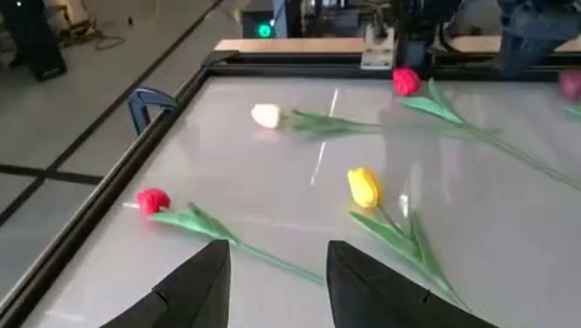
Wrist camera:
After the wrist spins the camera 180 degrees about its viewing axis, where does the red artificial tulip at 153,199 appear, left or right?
right
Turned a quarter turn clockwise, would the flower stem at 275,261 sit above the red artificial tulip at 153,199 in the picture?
no
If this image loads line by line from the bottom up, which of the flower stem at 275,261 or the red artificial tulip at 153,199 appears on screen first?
the flower stem
